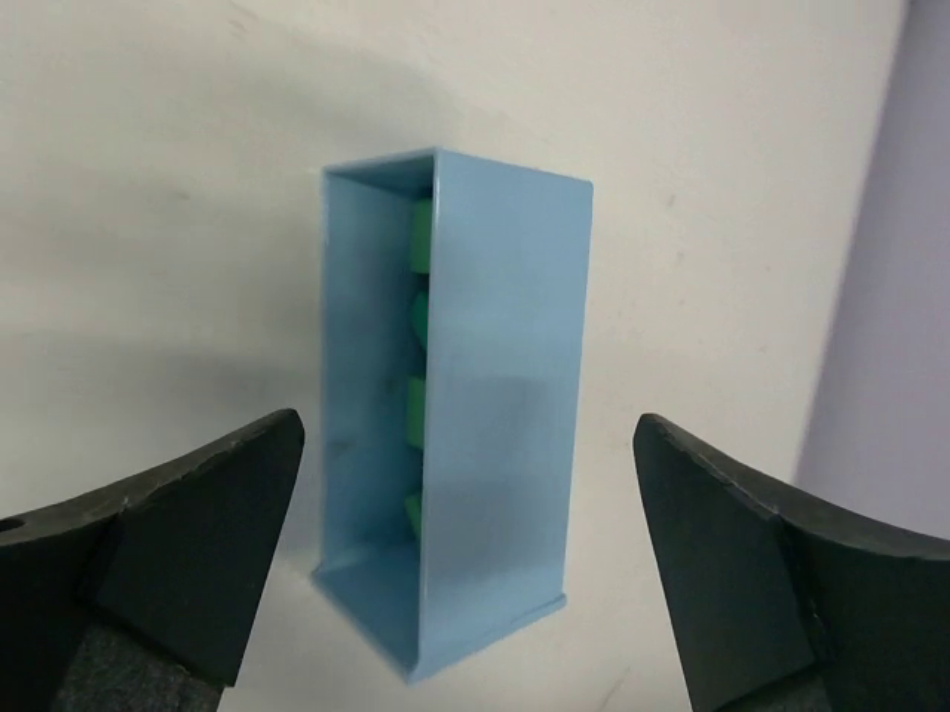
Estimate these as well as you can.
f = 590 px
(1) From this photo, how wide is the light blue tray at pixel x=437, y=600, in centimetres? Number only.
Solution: 10.0
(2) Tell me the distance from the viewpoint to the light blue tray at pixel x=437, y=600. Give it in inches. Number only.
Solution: 7.5
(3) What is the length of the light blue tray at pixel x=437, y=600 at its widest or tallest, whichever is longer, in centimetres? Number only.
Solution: 16.8
